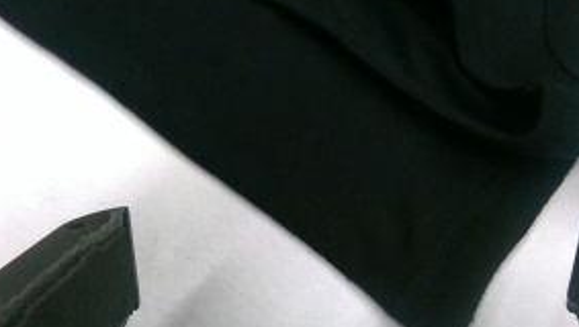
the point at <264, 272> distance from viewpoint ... 12cm
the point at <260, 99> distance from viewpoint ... 15cm
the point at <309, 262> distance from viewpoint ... 12cm
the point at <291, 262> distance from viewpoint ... 12cm
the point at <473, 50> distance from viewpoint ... 17cm
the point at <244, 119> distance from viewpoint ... 14cm
